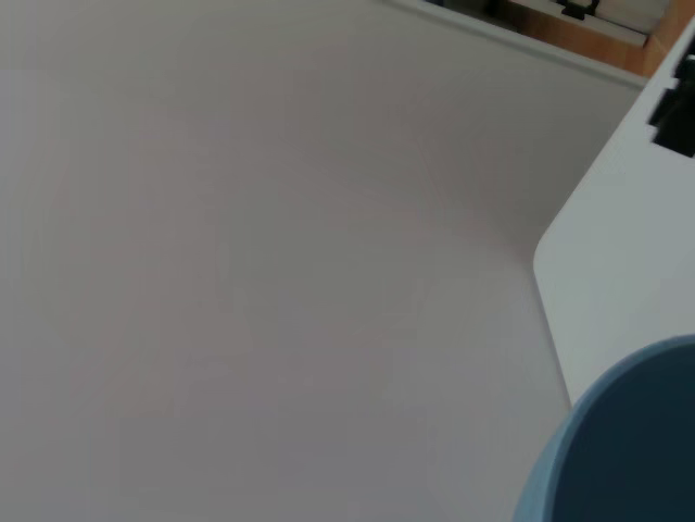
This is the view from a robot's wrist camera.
The camera sees the point at (33, 309) at a depth of twenty inches.
The point at (149, 437) lies at roughly eighteen inches from the camera.
The picture puts the point at (523, 218) at a depth of thirty-two inches.
Going straight from the point at (33, 309) to the point at (432, 380) covers thirteen inches.
When the point at (57, 141) and the point at (432, 380) are compared by distance to the camera, the closer is the point at (432, 380).
